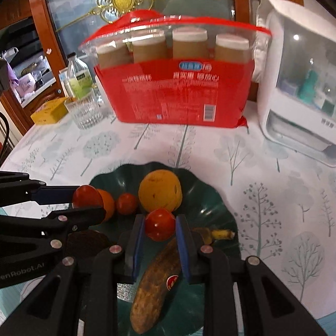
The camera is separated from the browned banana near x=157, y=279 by 12.4 centimetres.
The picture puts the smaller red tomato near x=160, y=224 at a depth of 11.6 centimetres.
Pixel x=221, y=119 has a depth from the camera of 29.0 centimetres.
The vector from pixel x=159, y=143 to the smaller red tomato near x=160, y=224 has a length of 20.3 centimetres.
